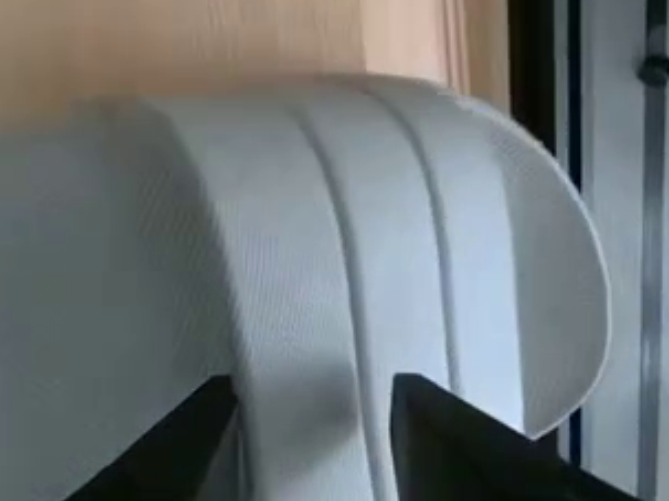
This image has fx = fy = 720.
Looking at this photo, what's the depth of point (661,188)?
about 1.73 m
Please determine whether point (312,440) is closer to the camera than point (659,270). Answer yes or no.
yes
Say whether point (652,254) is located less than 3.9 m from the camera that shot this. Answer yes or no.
yes
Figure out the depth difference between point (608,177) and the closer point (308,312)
about 1.52 m
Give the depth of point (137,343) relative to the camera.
about 0.12 m
